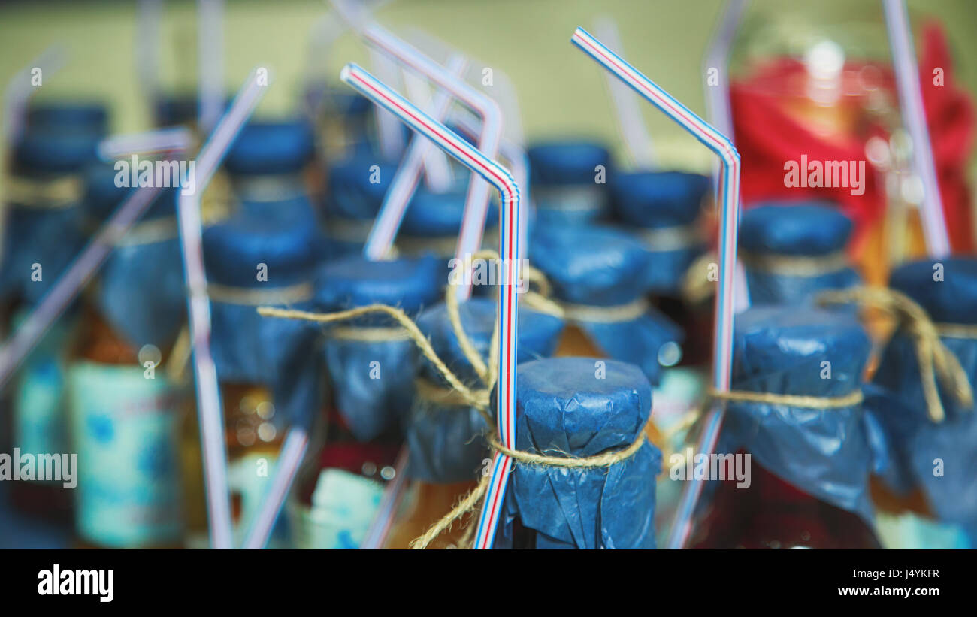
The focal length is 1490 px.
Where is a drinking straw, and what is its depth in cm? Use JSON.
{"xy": [727, 234], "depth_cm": 49.4}
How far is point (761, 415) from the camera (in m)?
0.508
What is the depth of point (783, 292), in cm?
62.5
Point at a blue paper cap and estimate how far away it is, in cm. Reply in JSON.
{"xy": [482, 331], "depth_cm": 50.7}
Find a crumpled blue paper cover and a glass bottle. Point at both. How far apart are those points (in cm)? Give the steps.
Crumpled blue paper cover: pixel (805, 431), depth ~ 50.4 cm
Glass bottle: pixel (262, 346), depth ~ 59.7 cm
Difference in the image plane ~ 20.0 cm
Depth difference = 59.7 - 50.4 = 9.3 cm
Total distance = sqrt(difference in the image plane**2 + depth difference**2) = sqrt(20.0**2 + 9.3**2) = 22.1 cm
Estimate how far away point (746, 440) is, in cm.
51.4
